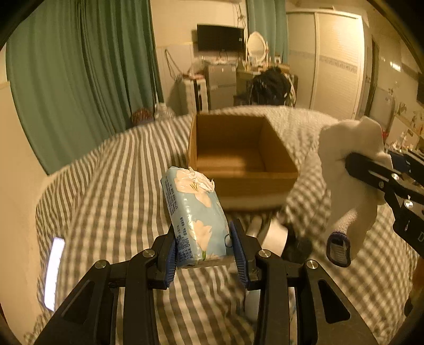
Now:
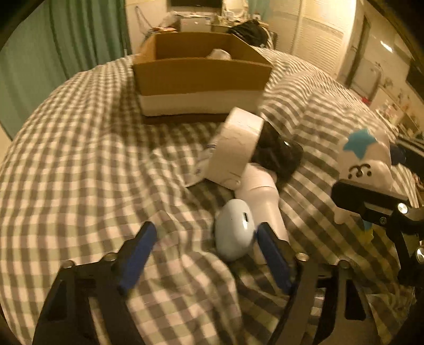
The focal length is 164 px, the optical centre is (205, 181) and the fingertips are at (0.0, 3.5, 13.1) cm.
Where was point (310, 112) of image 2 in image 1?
[324, 207]
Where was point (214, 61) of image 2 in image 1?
[253, 178]
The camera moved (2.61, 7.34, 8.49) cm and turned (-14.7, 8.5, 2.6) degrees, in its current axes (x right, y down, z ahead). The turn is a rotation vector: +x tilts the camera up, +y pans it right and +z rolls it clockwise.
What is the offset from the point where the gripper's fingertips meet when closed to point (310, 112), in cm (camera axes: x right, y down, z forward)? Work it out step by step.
Match in image 1: (324, 207)
Lens distortion: too large to triangulate
Depth by eye ~ 18.6 cm
Right of the camera ~ 15.3 cm
Down from the camera ~ -10.1 cm
Offset = (right, down, depth) - fingertips = (15.3, -10.1, 18.6) - (0.0, 3.5, 13.1) = (15.3, -13.6, 5.5) cm
If I closed now, would that point be between the fingertips? no
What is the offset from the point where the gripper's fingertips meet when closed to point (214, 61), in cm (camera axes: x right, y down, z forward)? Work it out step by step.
Match in image 1: (253, 178)
Lens distortion: too large to triangulate
Depth by eye ~ 15.7 cm
Right of the camera ~ 1.0 cm
Down from the camera ~ -14.4 cm
Offset = (right, down, depth) - fingertips = (1.0, -14.4, 15.7) - (0.0, 3.5, 13.1) = (1.0, -17.9, 2.6) cm
If I closed now, would that point be between the fingertips? no
